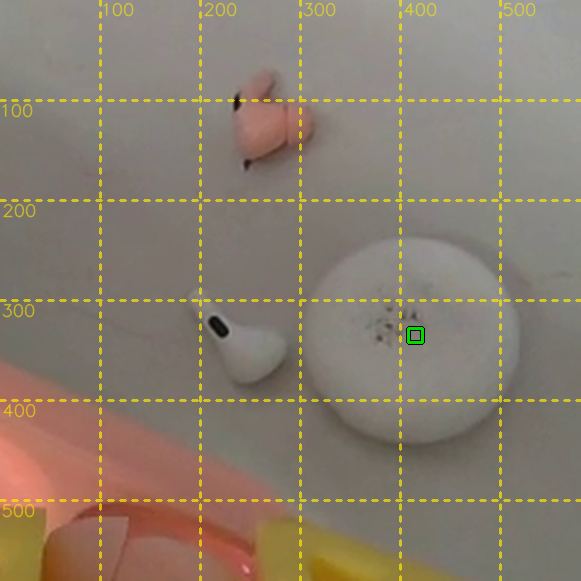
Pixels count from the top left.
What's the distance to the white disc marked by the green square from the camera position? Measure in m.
0.227m

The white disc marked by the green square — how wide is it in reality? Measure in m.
0.048m

